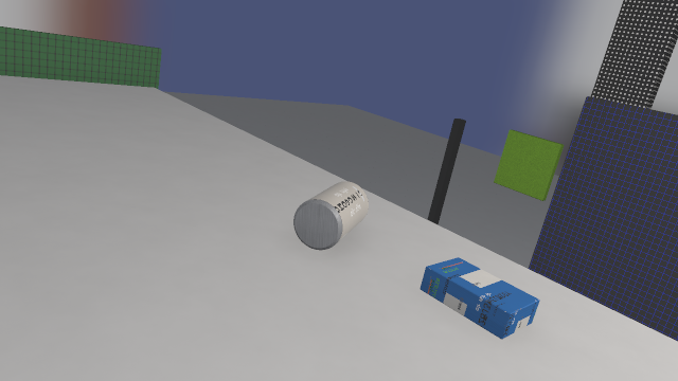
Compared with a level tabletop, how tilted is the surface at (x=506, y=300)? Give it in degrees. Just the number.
0

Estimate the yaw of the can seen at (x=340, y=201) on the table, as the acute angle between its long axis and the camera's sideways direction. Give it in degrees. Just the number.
70

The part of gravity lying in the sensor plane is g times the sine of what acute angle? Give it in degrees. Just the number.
73

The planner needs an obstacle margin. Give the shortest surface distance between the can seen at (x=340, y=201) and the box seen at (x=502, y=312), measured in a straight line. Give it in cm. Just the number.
11.0

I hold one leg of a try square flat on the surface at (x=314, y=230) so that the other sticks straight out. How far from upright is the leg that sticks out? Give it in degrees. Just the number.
90

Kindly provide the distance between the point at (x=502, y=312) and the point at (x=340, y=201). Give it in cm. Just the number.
23.6

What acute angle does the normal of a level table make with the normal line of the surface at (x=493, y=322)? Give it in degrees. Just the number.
90

